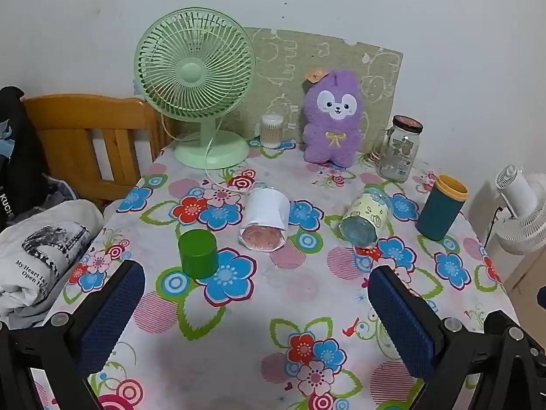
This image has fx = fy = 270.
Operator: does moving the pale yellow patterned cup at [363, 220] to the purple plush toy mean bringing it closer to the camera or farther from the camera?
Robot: Farther
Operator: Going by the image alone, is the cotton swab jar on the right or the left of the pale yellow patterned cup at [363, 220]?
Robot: Left
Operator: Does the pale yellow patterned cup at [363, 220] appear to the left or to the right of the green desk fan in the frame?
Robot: Right
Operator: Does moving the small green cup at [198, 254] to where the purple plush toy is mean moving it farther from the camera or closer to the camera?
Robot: Farther
